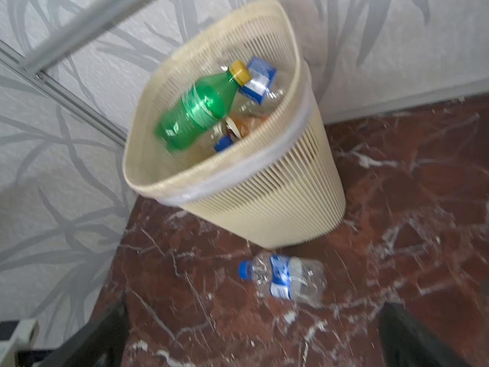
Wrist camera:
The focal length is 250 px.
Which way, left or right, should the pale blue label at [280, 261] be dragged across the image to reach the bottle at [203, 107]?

left

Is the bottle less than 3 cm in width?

No

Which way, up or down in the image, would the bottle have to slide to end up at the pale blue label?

down

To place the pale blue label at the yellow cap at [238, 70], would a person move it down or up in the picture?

up

